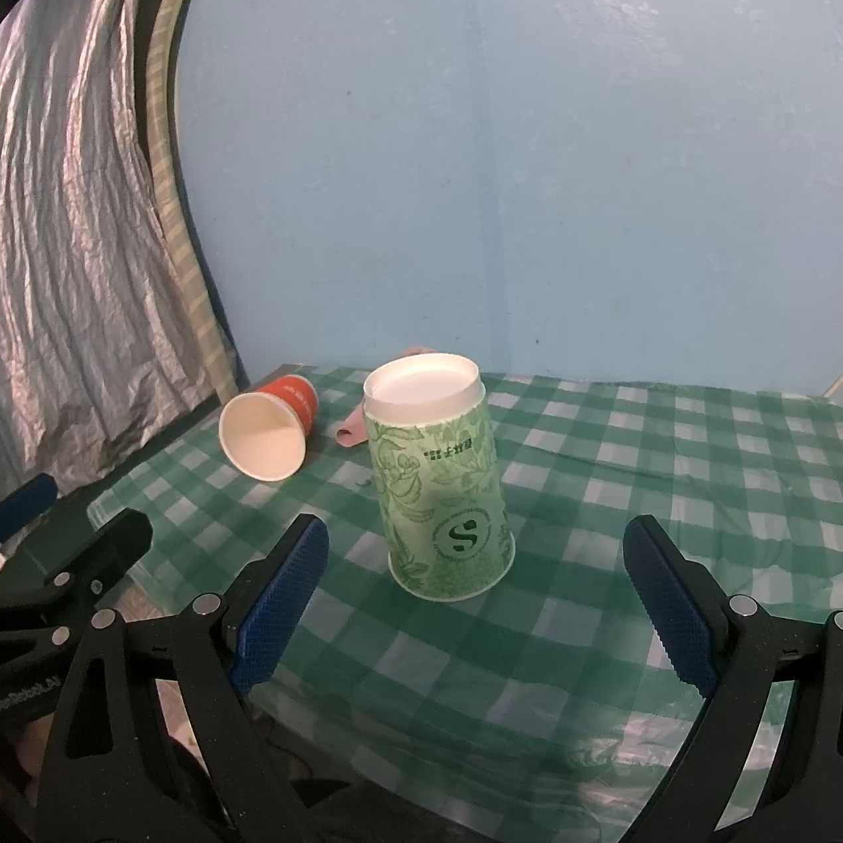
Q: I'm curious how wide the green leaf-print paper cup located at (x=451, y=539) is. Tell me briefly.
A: The green leaf-print paper cup located at (x=451, y=539): about 2.5 inches.
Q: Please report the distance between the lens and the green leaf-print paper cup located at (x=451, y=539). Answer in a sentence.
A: Its depth is about 8.3 inches.
